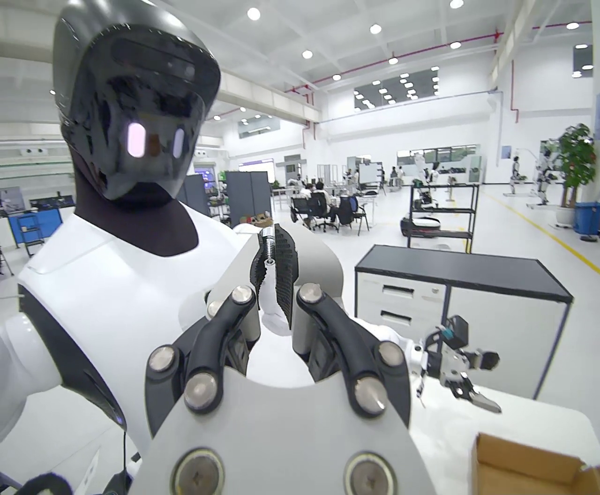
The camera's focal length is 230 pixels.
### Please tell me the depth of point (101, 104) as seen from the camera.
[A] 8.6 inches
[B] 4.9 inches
A

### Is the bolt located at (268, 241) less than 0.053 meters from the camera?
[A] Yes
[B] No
B

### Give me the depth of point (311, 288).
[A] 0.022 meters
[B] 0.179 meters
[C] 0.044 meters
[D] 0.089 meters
D

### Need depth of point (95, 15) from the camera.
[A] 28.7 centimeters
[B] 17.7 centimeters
B

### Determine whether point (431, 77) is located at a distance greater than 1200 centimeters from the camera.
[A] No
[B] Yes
A

